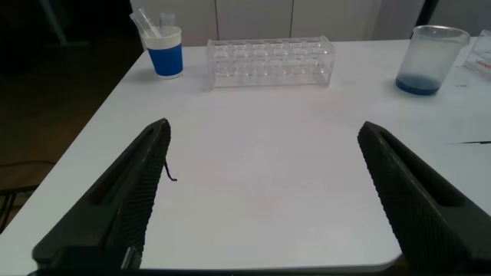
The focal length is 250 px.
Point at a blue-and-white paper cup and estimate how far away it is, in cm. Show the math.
Position in the image: (164, 47)
Edges: (161, 28), (164, 78)
Size in pixels = √((164 - 161)² + (78 - 28)²) = 50 px
Physical size ≈ 10.4 cm
Distance = focal length · physical size / size in pixels = 250 · 10.4 / 50 = 52.0 cm
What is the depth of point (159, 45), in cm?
48.1
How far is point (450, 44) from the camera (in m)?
0.39
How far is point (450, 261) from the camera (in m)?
0.06
